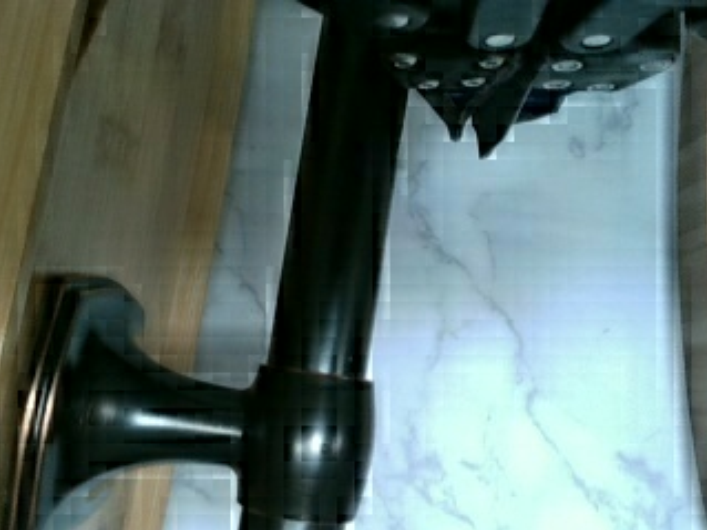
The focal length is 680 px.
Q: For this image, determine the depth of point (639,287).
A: Estimated at 0.242 meters.
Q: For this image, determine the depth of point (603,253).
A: Estimated at 0.244 meters.
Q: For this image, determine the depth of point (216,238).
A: Estimated at 0.244 meters.
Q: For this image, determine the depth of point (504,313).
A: Estimated at 0.242 meters.
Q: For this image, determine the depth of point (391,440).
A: Estimated at 0.236 meters.
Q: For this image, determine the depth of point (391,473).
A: Estimated at 0.234 meters.
